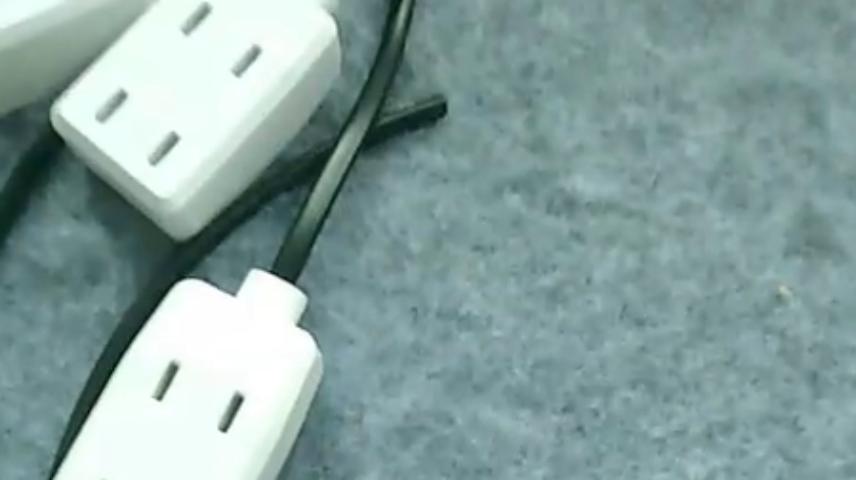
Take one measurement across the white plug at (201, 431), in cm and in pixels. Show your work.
Real size: about 3.1 cm
Opposite edges: (108, 383), (277, 471)
Size in the image = sqrt((277 - 108)^2 + (471 - 383)^2) = 191 px
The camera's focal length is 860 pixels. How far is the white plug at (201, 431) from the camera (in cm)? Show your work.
Depth = focal length * real size / size in the image = 860 * 3.1 / 191 = 14.0 cm
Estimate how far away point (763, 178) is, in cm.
18.2
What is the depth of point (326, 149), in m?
0.17
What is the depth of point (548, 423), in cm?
16.6
